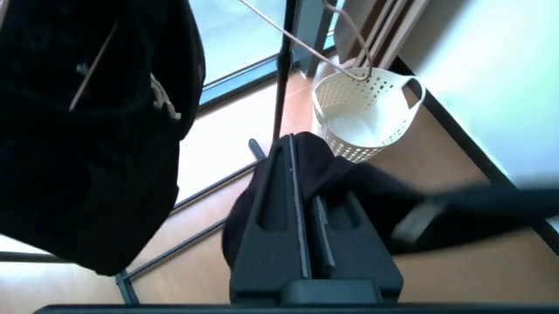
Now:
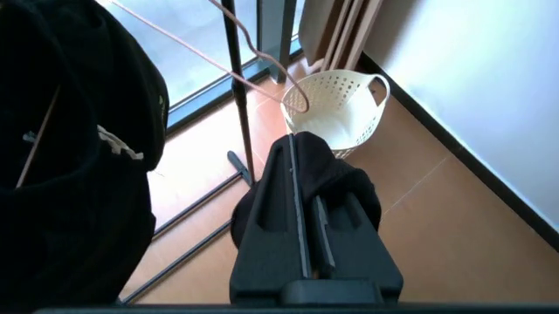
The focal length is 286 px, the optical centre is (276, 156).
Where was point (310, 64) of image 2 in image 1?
[341, 63]
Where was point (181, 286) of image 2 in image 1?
[188, 267]
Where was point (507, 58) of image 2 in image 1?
[556, 71]
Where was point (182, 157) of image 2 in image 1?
[203, 139]
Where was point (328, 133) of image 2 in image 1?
[352, 132]
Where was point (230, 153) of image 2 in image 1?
[251, 140]
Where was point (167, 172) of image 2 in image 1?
[189, 152]
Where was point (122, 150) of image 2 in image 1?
[164, 104]
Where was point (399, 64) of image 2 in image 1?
[433, 71]
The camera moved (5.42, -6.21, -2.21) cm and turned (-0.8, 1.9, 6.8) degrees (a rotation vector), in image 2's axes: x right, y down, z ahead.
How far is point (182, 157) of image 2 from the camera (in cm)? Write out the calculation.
Same point in image 1: (203, 139)
Lens distortion: small
Corrected for the turn = (203, 139) rotated by (0.8, -1.9, -6.8) degrees = (191, 144)
Disparity in y = 144 - 157 = -13 px
Pixels from centre = 144 - 156 = -12 px
Depth = (focal length * move down - pixels from centre * move ahead) / disparity = (286 * (-6.21) - (-12) * (-2.21)) / (-13) = (-1776.06 - 26.52) / (-13) = -1802.58 / (-13) = 138.7 cm
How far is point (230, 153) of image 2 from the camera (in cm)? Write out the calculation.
Same point in image 1: (251, 140)
Lens distortion: small
Corrected for the turn = (251, 140) rotated by (0.8, -1.9, -6.8) degrees = (239, 140)
Disparity in y = 140 - 153 = -13 px
Pixels from centre = 140 - 156 = -16 px
Depth = (focal length * move down - pixels from centre * move ahead) / disparity = (286 * (-6.21) - (-16) * (-2.21)) / (-13) = (-1776.06 - 35.36) / (-13) = -1811.42 / (-13) = 139.3 cm
